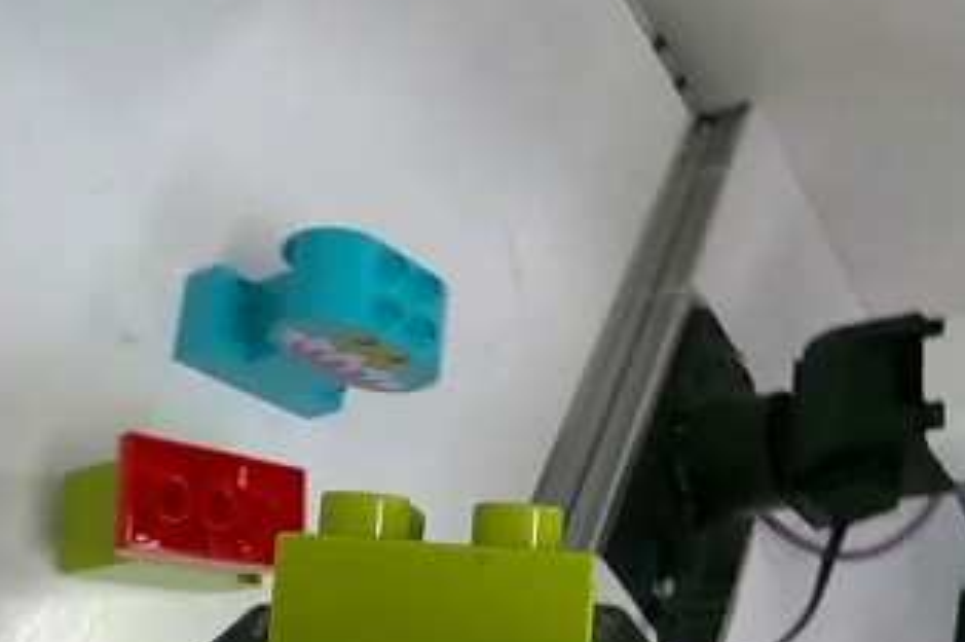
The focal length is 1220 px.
What's the camera's distance to the binned green lego @ <402, 637>? No need to be exact. Spell it out.

Five inches.

What's the camera's distance to the cyan lego @ <353, 319>? No need to be exact. Spell it out.

Fifteen inches.

Does a 5.2 inches opening suffice to grasp the cyan lego @ <353, 319> across its width? Return a boolean.

True

